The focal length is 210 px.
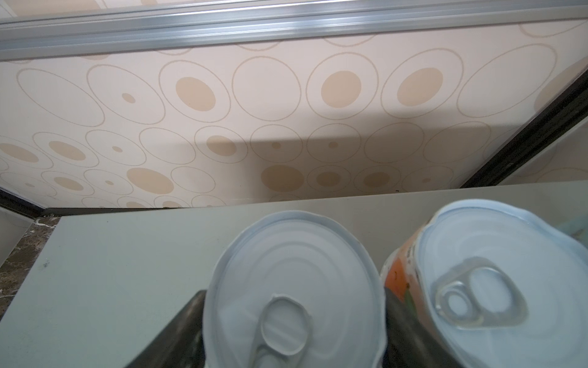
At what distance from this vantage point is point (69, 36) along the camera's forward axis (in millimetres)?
232

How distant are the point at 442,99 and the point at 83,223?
45.0cm

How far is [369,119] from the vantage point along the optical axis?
34.6 cm

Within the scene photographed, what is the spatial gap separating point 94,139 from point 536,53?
2.349 feet

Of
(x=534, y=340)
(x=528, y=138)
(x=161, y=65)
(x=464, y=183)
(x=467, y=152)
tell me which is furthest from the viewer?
(x=464, y=183)

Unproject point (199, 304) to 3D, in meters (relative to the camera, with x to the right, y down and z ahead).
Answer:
(-0.038, 0.045, 0.083)

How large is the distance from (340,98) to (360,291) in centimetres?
28.7

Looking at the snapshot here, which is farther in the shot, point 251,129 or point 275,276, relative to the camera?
point 251,129

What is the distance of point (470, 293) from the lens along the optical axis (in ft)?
0.273

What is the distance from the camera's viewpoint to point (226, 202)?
23.53 inches

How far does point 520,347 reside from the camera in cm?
7.4

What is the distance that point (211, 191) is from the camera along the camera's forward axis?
55.6 cm

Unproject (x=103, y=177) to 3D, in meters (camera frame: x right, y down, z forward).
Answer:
(-0.476, -0.015, 0.516)

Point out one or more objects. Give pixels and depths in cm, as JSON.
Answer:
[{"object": "orange-labelled can", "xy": [497, 287], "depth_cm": 8.3}]

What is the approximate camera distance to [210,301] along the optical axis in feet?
0.284

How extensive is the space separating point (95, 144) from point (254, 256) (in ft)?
1.691

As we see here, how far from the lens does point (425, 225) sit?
9.9 centimetres

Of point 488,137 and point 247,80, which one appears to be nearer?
point 247,80
